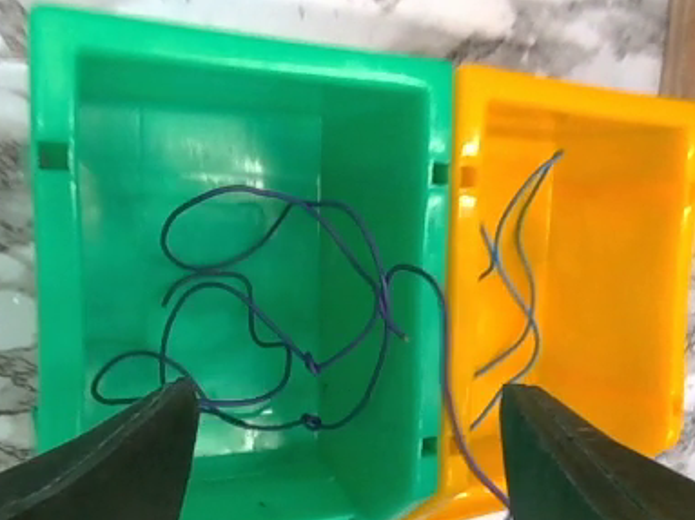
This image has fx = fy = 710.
Question: Right or left: which direction should I push the yellow bin at (x=610, y=218) to close its gap with the photo's centre line?
Answer: Left

Question: If the green plastic bin at (x=155, y=115) must end up exactly halfway across the photo, which way does it travel, left or right?
Answer: Right

